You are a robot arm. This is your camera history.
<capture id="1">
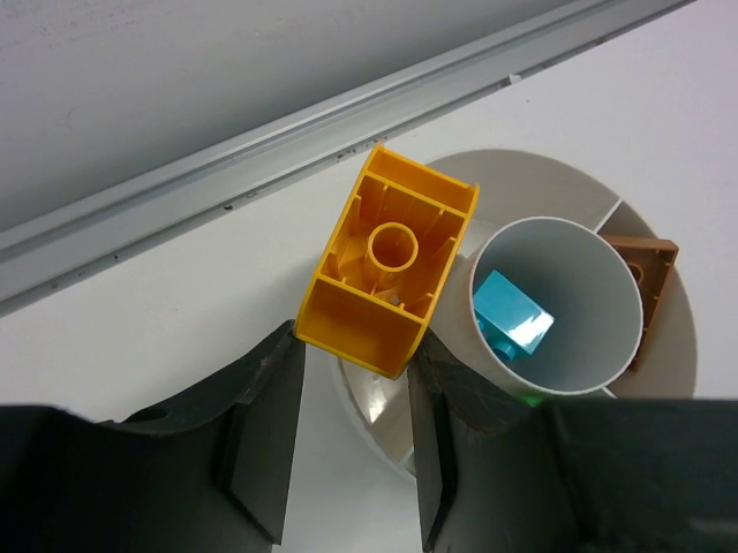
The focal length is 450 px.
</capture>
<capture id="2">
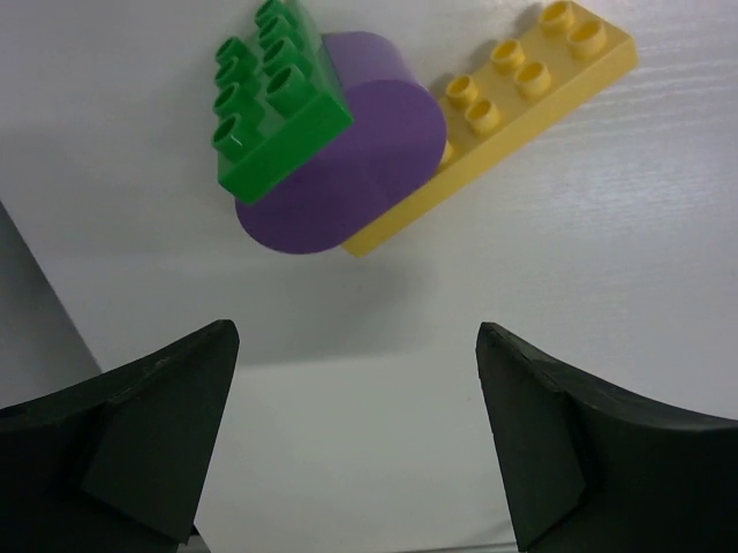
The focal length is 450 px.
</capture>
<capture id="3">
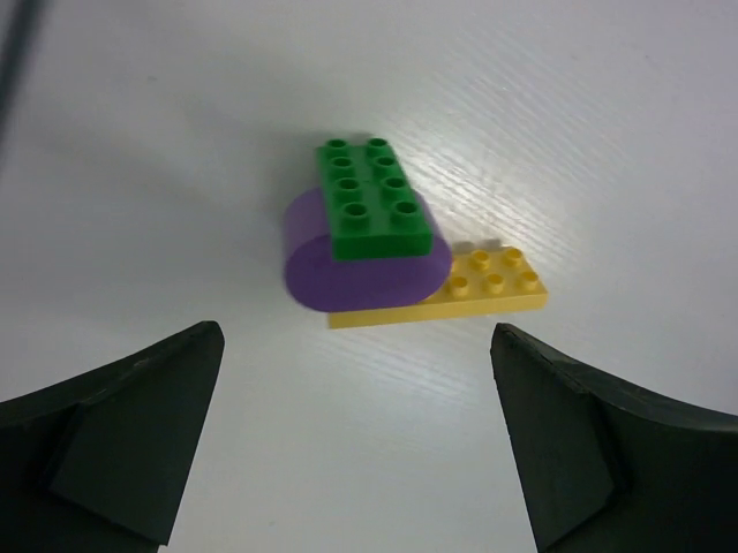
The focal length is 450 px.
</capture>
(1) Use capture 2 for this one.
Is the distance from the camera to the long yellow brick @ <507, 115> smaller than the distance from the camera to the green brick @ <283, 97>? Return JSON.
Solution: {"result": false}
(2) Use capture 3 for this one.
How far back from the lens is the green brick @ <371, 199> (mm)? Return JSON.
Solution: {"result_mm": 152}
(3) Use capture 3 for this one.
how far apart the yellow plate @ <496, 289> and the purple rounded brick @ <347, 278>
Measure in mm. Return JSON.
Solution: {"result_mm": 70}
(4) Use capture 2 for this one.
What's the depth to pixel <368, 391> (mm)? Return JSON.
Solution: {"result_mm": 226}
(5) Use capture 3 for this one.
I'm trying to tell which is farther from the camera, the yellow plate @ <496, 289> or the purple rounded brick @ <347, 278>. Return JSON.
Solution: {"result": "yellow plate"}
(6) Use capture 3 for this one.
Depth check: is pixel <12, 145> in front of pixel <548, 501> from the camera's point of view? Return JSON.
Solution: {"result": false}
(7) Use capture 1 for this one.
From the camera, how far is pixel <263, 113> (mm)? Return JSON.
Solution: {"result_mm": 322}
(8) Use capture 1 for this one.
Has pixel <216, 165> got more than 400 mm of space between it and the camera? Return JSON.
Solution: {"result": false}
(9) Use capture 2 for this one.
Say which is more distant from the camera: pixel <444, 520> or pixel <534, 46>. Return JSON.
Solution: {"result": "pixel <444, 520>"}
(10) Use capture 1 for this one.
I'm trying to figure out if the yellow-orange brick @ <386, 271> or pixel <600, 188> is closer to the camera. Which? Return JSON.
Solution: {"result": "yellow-orange brick @ <386, 271>"}
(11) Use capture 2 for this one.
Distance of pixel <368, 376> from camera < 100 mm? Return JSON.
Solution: {"result": false}
